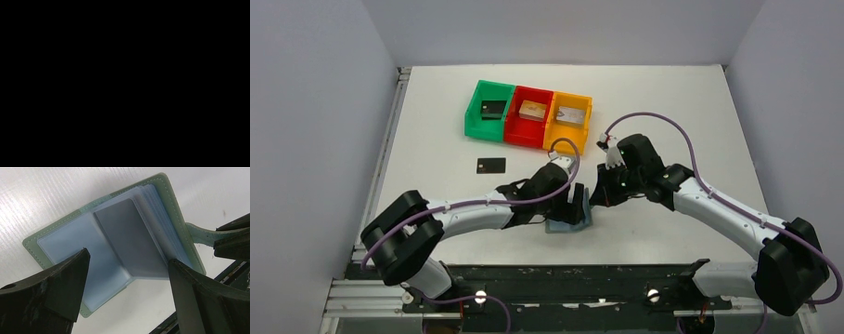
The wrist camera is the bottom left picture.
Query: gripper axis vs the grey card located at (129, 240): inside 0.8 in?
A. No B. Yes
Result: B.
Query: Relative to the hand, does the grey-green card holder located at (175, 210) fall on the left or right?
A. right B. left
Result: A.
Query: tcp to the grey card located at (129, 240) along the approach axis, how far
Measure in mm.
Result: 19 mm
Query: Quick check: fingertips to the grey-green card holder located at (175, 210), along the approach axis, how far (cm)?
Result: 1.3 cm
